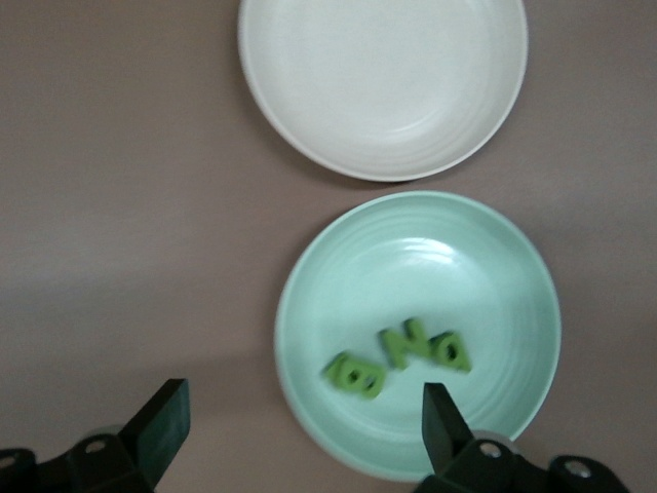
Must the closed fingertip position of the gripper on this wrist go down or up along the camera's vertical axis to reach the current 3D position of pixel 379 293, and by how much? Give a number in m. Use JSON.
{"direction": "up", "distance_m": 0.031}

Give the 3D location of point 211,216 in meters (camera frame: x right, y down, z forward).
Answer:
(-0.086, -0.025, 0.285)

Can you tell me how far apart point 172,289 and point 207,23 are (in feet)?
0.633

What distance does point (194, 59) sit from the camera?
28.4 centimetres

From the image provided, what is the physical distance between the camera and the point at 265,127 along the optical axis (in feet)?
0.944

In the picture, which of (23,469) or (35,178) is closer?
(23,469)

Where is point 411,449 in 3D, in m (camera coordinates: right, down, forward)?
(0.057, 0.141, 0.282)

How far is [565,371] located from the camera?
1.004ft

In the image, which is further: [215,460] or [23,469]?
[215,460]

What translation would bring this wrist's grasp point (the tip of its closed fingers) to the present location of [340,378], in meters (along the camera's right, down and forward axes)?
(0.016, 0.025, 0.107)

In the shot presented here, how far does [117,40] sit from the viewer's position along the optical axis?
28.0 centimetres

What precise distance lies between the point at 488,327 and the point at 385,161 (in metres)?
0.145

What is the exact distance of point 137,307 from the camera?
0.281 m

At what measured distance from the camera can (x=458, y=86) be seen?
295mm

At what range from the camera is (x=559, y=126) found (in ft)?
1.003

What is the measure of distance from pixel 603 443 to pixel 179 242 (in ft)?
1.173

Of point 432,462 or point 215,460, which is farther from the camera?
point 215,460

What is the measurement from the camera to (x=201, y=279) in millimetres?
284

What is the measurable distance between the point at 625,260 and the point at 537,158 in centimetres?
10.7

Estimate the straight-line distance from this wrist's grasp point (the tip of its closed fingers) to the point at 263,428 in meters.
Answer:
0.146

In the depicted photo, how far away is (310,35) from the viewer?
28.8cm

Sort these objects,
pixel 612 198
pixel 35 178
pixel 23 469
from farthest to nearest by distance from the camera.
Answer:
pixel 612 198, pixel 35 178, pixel 23 469

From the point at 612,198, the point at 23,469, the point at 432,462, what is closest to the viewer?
the point at 23,469

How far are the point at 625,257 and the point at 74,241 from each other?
1.356ft

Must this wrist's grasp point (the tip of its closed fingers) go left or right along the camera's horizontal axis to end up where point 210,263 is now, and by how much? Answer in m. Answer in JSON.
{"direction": "left", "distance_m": 0.076}

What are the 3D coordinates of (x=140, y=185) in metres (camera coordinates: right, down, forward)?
(-0.136, -0.046, 0.281)

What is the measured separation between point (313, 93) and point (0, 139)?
220mm
